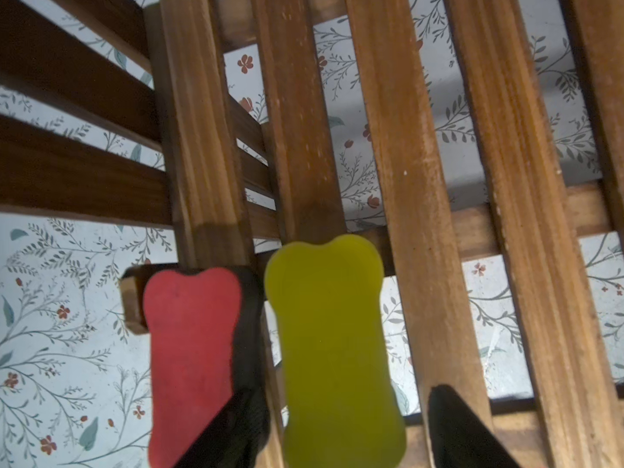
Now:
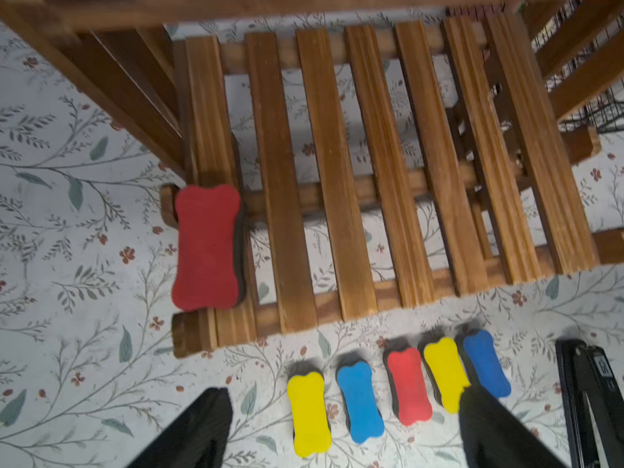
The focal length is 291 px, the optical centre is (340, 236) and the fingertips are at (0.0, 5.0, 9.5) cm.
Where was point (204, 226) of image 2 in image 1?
[186, 345]
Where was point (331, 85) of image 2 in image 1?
[403, 40]
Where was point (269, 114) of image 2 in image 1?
[293, 113]
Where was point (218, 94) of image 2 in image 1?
[212, 90]
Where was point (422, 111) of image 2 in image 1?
[606, 61]
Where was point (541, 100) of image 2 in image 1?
out of view
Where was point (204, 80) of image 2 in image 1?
[190, 68]
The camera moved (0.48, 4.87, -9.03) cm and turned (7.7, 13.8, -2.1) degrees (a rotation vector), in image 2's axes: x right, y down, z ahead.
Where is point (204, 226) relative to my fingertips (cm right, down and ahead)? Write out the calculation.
Match in image 1: (186, 345)
Lens distortion: small
With the camera's turn undone = (186, 345) rotated by (-7.7, -13.8, 2.1) degrees = (58, 411)
Disparity in y = 411 - 226 = 185 px
Pixels from centre = 411 - 236 = 175 px
Depth = (focal length × move down - pixels from centre × move ahead) / disparity = (291 × 4.87 - 175 × (-9.03)) / 185 = (1417.17 - (-1580.25)) / 185 = 2997.42 / 185 = 16.2 cm
Right of the camera = (x - centre x) × depth / focal length = (204 - 340) × 16.2 / 291 = -7.6 cm
Down from the camera = (y - centre y) × depth / focal length = (226 - 236) × 16.2 / 291 = -0.6 cm
Offset = (right, down, depth) - fingertips = (-7.6, -0.6, 16.2) - (0.0, 5.0, 9.5) = (-7.6, -5.6, 6.7) cm
Would the fingertips close on that exact spot? no
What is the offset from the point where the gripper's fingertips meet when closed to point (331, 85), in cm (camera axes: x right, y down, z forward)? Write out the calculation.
Match in image 1: (403, 40)
Lens distortion: small, but non-square pixels can throw off triangulation
Depth ≈ 21.1 cm
Right of the camera ≈ -0.7 cm
Down from the camera ≈ -10.2 cm
Offset = (right, down, depth) - fingertips = (-0.7, -10.2, 21.1) - (0.0, 5.0, 9.5) = (-0.7, -15.2, 11.6) cm
Would the fingertips close on that exact spot? no
